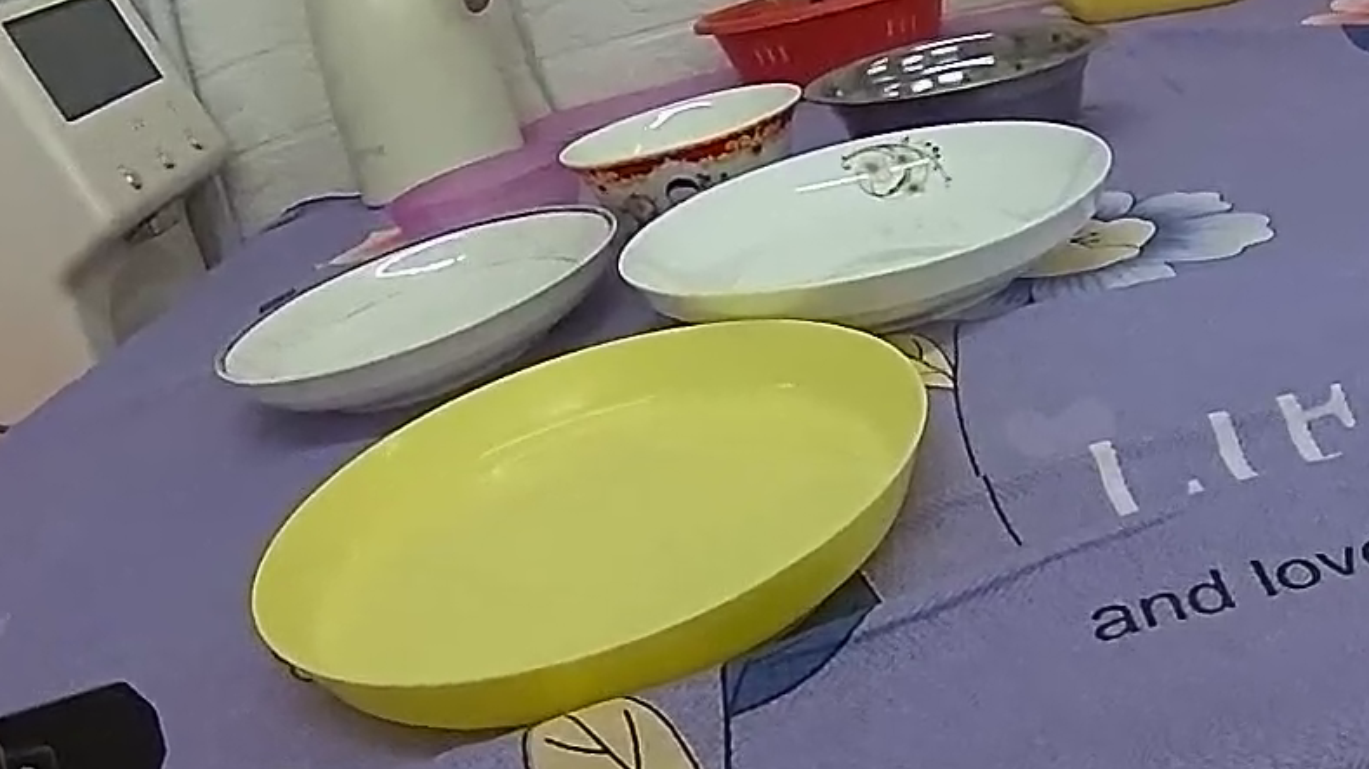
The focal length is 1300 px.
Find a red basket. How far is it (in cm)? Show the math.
Position in the image: (780, 35)
Opposite edges: (726, 53), (943, 5)
Size in the image = √((943 - 726)² + (53 - 5)²) = 222 px
Actual size ≈ 14.7 cm
Depth = focal length · actual size / size in the image = 1300 · 14.7 / 222 = 86.1 cm
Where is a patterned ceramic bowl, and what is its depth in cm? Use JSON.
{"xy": [647, 162], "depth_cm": 52.5}
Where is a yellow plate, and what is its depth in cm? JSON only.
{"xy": [628, 514], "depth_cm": 33.9}
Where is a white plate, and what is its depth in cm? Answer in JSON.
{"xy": [801, 224], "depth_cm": 50.8}
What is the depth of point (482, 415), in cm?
39.8
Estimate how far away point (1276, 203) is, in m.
0.430
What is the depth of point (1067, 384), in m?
0.340
